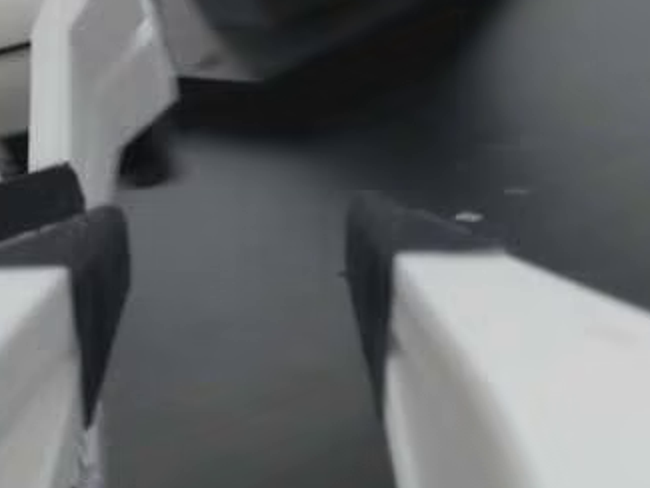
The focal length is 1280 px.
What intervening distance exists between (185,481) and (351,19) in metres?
0.284

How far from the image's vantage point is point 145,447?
505 millimetres

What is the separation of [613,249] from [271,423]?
142mm

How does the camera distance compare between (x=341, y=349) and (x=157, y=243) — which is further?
(x=157, y=243)

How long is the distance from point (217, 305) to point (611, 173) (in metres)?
0.173

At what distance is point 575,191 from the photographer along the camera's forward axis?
512 millimetres

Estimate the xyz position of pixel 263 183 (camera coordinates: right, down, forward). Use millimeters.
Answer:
(-30, -29, 614)

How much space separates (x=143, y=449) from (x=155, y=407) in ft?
0.073

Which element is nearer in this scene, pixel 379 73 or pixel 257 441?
pixel 257 441

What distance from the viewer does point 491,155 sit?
55.3cm

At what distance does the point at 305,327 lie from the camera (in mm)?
521

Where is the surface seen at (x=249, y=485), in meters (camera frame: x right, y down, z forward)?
(-0.028, 0.088, 0.466)

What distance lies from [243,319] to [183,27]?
257mm

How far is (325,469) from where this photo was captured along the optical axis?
458mm

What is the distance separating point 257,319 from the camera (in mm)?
538

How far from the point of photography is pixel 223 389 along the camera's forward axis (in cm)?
51.1

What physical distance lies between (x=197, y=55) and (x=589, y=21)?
8.66 inches

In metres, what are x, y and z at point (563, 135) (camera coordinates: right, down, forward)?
(0.098, -0.045, 0.543)

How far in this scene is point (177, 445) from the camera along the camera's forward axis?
19.60 inches

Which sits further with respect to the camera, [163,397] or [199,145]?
[199,145]

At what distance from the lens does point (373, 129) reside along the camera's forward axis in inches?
23.86
